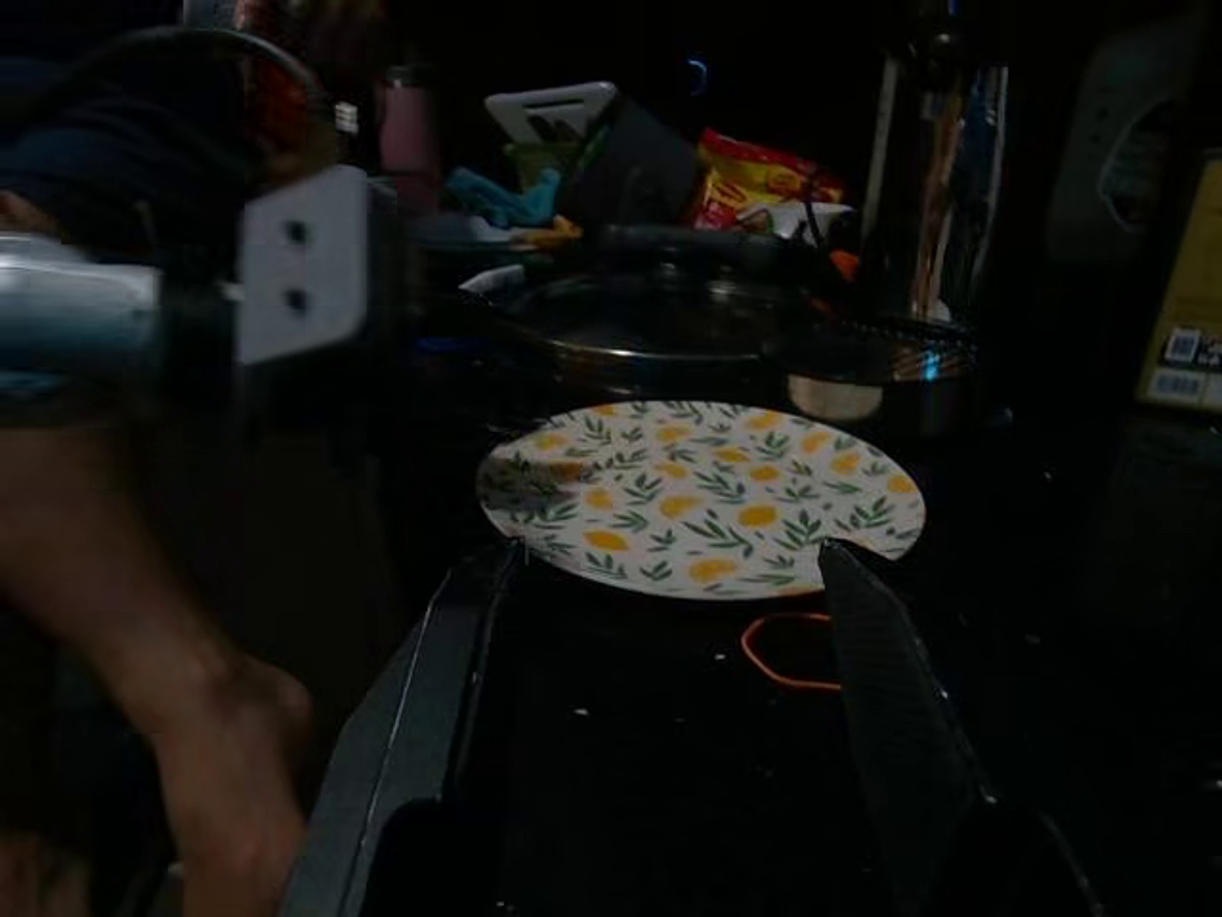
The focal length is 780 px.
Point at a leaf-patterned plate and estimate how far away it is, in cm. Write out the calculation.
Location: (659, 497)
Endpoints: (482, 500), (923, 500)
Apparent span = 923 - 482 = 441 px
True span ≈ 18.0 cm
Distance = focal length · true span / apparent span = 780 · 18.0 / 441 = 31.8 cm
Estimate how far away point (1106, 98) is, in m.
0.392
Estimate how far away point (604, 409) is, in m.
0.409
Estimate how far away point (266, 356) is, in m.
0.201
